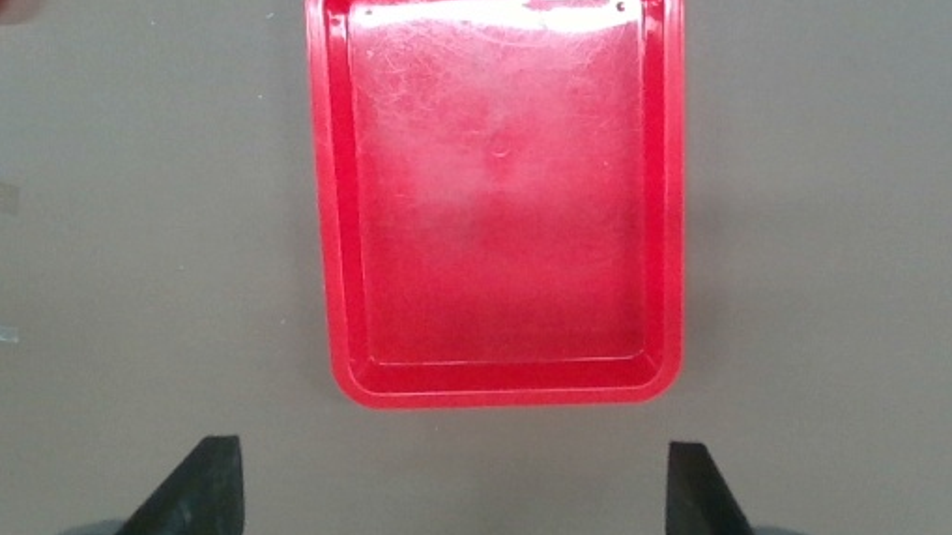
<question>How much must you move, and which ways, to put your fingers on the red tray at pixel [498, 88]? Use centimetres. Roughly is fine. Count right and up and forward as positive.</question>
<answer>1, 9, 39</answer>
